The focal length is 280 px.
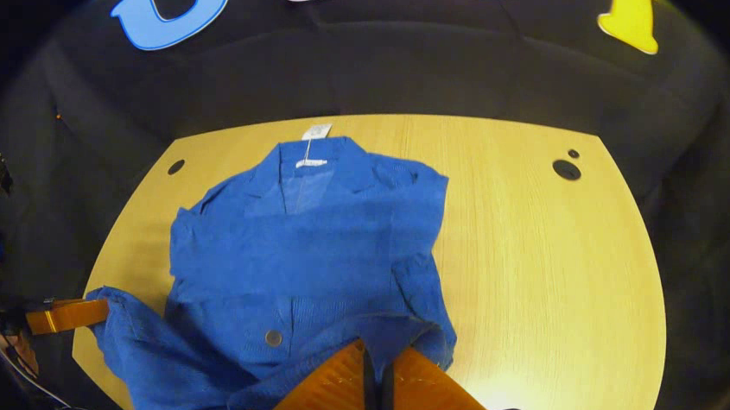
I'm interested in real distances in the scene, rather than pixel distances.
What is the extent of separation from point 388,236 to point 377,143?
9.48 inches

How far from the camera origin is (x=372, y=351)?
0.399 ft

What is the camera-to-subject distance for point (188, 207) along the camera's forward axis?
0.463 meters

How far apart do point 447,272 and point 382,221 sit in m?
0.108

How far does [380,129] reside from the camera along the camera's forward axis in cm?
52.2

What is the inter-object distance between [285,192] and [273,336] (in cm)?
26.0

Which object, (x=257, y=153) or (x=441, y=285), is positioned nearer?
(x=441, y=285)

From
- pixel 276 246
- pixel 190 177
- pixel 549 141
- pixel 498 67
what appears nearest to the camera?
pixel 276 246

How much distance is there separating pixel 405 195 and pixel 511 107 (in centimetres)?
33.3

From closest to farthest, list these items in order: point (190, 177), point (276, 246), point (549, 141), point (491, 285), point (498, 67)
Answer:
point (491, 285), point (276, 246), point (498, 67), point (549, 141), point (190, 177)

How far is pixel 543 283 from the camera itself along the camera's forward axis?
0.263 meters

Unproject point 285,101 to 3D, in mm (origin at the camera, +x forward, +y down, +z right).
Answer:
(559, -268, -176)

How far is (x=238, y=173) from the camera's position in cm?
50.6

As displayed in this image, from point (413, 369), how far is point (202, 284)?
0.300 metres

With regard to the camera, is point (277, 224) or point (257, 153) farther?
point (257, 153)

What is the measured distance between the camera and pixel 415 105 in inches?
20.67

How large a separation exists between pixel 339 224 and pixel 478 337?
224 mm

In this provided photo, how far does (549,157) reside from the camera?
1.362ft

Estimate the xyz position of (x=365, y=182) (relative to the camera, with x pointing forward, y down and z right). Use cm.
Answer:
(41.8, -3.9, 0.0)

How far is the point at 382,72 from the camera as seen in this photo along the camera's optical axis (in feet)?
1.522

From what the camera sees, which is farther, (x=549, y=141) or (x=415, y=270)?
(x=549, y=141)

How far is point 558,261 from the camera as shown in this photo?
0.915ft

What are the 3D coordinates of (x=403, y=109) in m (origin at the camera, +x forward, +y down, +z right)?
(0.540, -0.229, 0.077)
